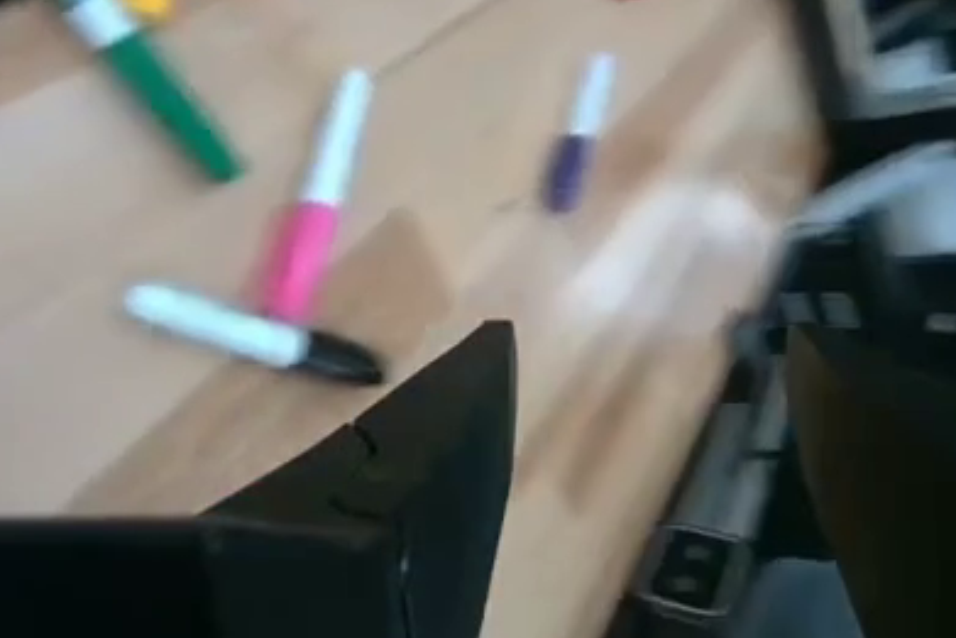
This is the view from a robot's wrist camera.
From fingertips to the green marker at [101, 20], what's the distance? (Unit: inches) 6.9
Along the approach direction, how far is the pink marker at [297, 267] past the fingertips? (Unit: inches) 4.9
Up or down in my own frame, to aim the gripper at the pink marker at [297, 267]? down
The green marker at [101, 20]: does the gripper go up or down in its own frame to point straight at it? up
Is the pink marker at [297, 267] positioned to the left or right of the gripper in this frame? left
